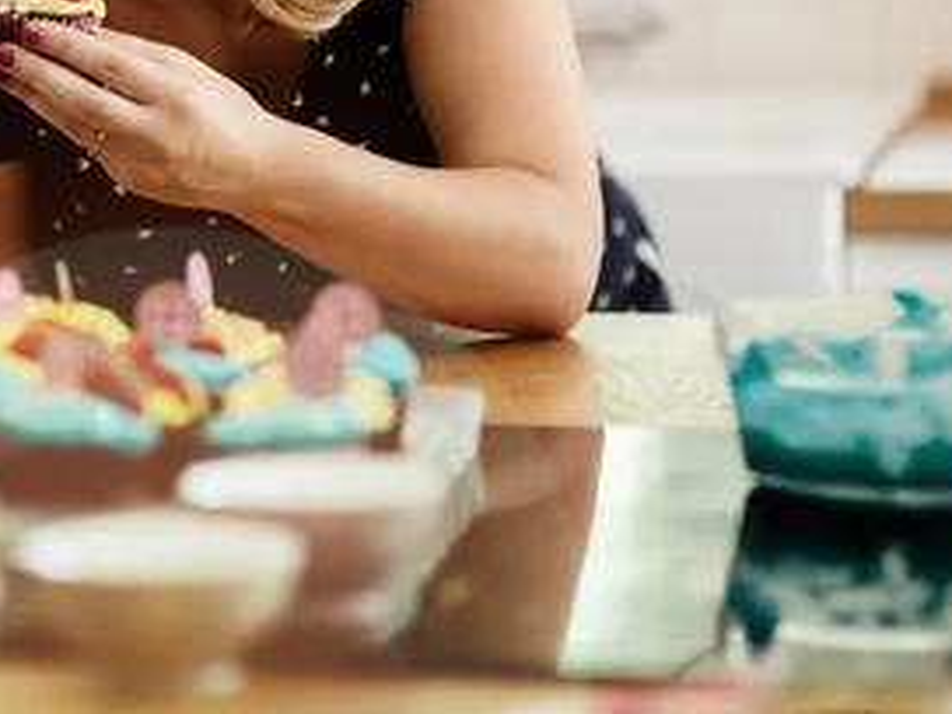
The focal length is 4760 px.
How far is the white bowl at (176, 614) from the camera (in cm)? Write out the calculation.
Edges: (10, 561), (305, 561)
Physical span ≈ 9.8 cm
Apparent span = 305 − 10 = 295 px
Distance = focal length × physical span / apparent span = 4760 × 9.8 / 295 = 158.1 cm
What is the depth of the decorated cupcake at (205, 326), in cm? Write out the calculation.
Edges: (156, 283), (246, 375)
Physical span ≈ 5.1 cm
Apparent span = √((246 − 156)² + (375 − 283)²) = 129 px
Distance = focal length × physical span / apparent span = 4760 × 5.1 / 129 = 188.2 cm
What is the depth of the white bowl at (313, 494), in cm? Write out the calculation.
Edges: (176, 495), (447, 485)
Physical span ≈ 9.6 cm
Apparent span = √((447 − 176)² + (495 − 485)²) = 271 px
Distance = focal length × physical span / apparent span = 4760 × 9.6 / 271 = 168.6 cm
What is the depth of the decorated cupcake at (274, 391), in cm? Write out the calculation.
Edges: (221, 402), (414, 383)
Physical span ≈ 7.3 cm
Apparent span = √((414 − 221)² + (402 − 383)²) = 194 px
Distance = focal length × physical span / apparent span = 4760 × 7.3 / 194 = 179.1 cm
